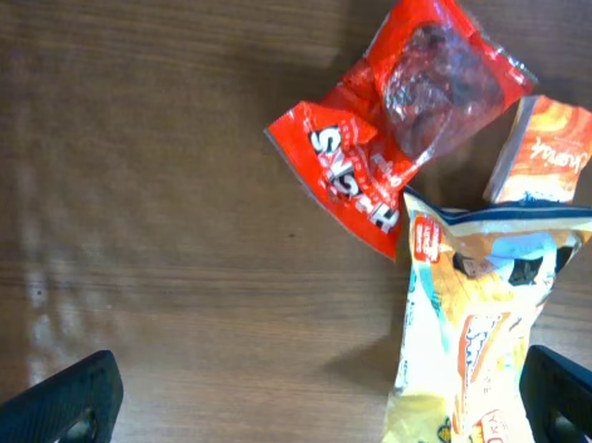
Is the list [the red snack packet seen at 436,80, the orange packet seen at 556,136] already sorted by image x from largest to smallest, with x growing rightward?
no

Which vertical edge of the picture, left or right, is furthest from the yellow snack bag seen at 492,252?
left

Splitting the photo into two halves along a vertical line through the gripper, is the red snack packet seen at 436,80 found in the right or left part?
right

Pulling the orange packet seen at 556,136 toward the side edge of the photo it's farthest from: right or left?
left

